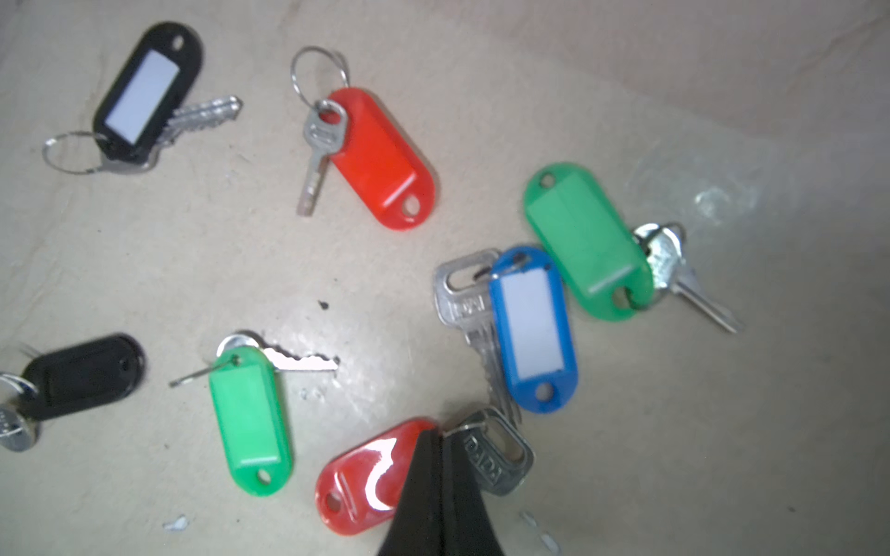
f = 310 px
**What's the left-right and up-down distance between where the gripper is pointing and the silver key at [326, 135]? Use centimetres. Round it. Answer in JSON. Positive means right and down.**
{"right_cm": -4, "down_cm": -8}

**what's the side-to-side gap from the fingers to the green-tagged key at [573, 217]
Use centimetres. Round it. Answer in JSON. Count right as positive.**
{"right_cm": 4}

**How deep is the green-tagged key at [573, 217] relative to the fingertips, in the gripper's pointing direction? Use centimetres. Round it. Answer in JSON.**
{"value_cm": 3}

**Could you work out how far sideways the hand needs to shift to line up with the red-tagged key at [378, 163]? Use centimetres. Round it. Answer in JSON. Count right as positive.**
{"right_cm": -2}

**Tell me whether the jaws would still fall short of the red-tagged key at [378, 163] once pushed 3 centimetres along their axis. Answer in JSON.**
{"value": true}

